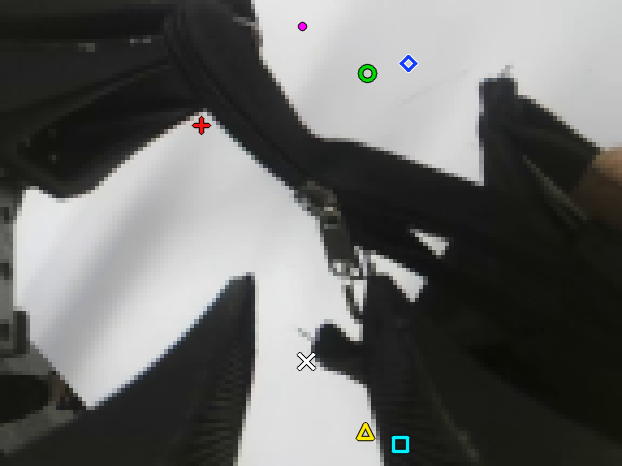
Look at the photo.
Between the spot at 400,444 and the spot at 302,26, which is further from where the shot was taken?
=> the spot at 302,26
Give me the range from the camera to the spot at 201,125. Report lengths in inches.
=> 15.3 inches
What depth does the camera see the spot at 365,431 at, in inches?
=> 12.0 inches
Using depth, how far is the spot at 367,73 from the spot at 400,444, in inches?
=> 11.5 inches
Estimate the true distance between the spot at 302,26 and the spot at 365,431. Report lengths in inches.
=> 11.4 inches
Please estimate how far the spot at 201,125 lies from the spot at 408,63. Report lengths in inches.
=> 6.7 inches
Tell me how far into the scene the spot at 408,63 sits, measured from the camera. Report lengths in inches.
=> 12.8 inches
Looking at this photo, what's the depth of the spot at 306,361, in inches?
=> 12.8 inches
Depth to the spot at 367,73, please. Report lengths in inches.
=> 13.3 inches
